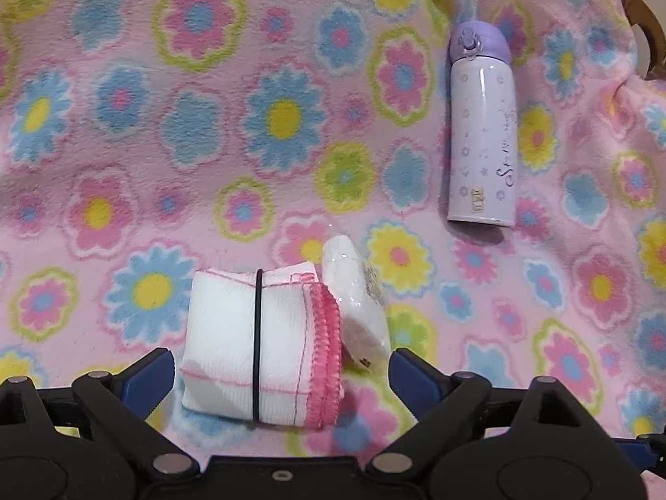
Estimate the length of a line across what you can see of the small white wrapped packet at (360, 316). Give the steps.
True size ≈ 7.7 cm
Endpoints: (334, 236), (377, 366)
Apparent size = √((377 - 334)² + (366 - 236)²) = 137 px
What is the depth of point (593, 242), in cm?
24.2
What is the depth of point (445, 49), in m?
0.273
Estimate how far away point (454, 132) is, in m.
0.288
